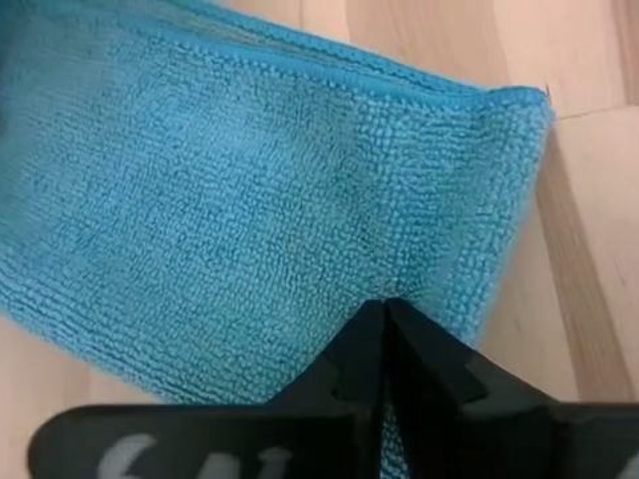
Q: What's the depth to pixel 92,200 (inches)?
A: 5.3 inches
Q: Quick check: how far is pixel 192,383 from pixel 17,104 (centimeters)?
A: 10.8 centimeters
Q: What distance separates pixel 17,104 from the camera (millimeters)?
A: 144 millimeters
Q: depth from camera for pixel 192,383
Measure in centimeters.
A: 11.8 centimeters
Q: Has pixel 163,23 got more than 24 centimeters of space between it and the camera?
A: no
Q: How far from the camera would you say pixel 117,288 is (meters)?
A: 0.128 meters
